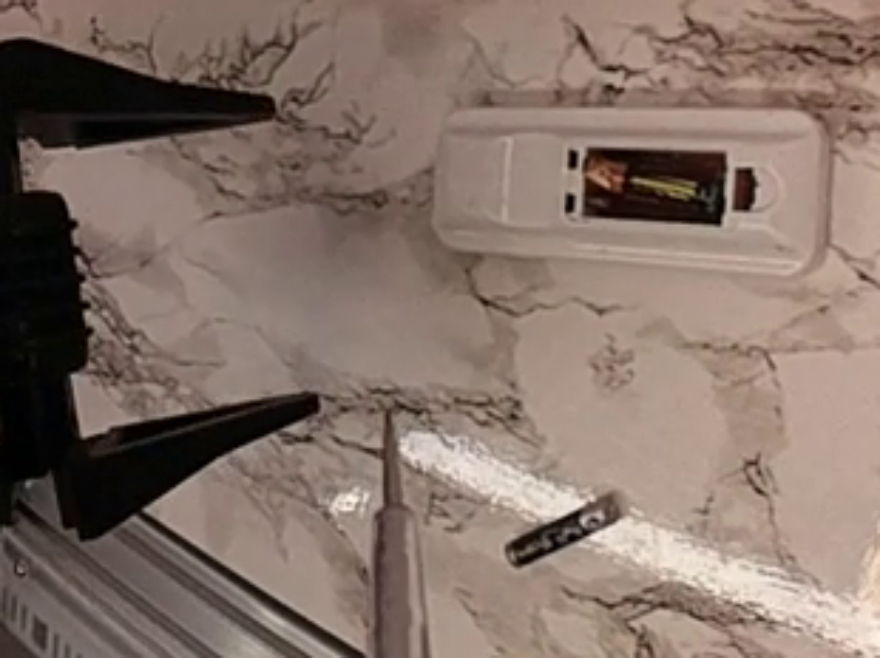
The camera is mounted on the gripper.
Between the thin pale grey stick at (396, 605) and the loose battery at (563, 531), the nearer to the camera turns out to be the thin pale grey stick.
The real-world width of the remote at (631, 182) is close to five centimetres.
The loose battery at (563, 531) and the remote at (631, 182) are twelve centimetres apart.
